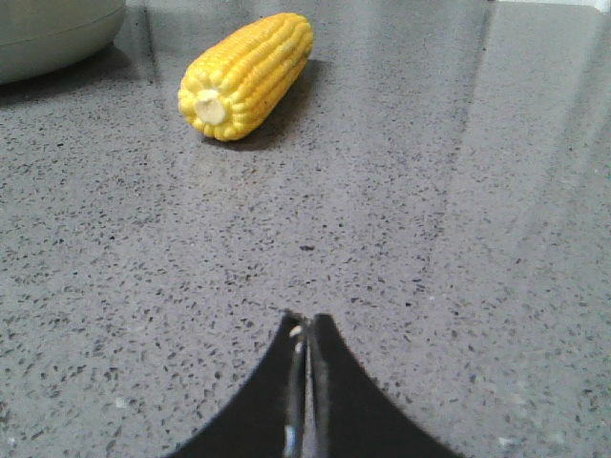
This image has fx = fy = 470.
Q1. Relative to the claw's center line in the wrist camera, how far up or down is the corn? No need to be exact. Reply in plain English.
A1. In the gripper frame, the vertical correction needed to align with the corn is 5cm up.

Q2. how far forward along the tool axis is the corn relative to the finger tips
No need to be exact. Reply in plain English.
A2. In the gripper's forward direction, the gap from the tips to the corn measures 16cm.

Q3. left/right distance from the fingertips to the corn
No need to be exact. Reply in plain English.
A3. The lateral offset of the corn from the gripper fingertips is 4cm to the left.

